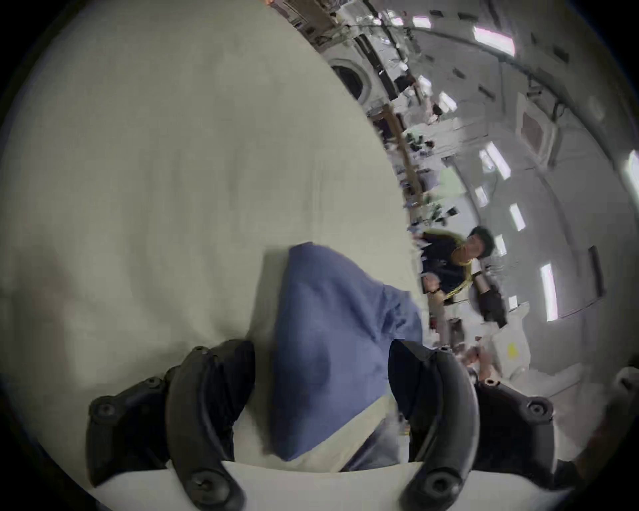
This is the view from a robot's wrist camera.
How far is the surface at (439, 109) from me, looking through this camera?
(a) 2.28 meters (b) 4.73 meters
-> (a)
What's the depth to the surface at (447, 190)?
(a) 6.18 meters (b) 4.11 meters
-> (b)
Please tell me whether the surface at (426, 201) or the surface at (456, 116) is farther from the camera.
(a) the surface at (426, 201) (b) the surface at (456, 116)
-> (b)
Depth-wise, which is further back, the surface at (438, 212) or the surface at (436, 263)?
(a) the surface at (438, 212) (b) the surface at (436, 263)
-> (a)
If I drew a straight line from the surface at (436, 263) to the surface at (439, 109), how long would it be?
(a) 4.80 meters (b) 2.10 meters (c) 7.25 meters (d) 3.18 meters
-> (d)
